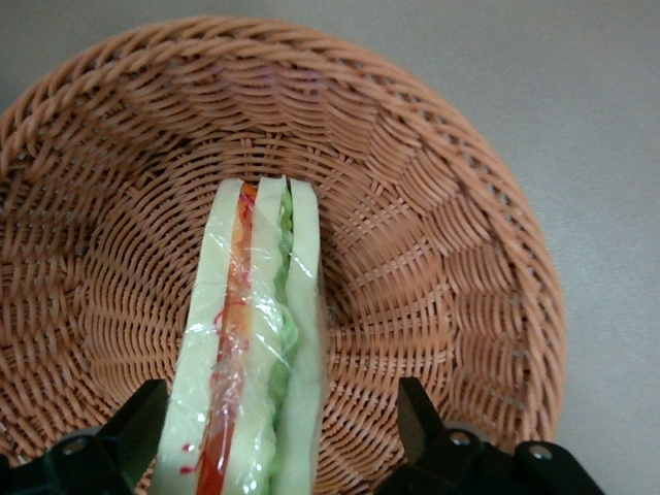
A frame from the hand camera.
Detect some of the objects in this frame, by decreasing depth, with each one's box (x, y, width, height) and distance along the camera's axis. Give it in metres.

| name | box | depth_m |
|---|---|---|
| brown wicker basket | [0, 18, 565, 476] | 0.201 |
| wrapped sandwich | [150, 178, 175, 317] | 0.122 |

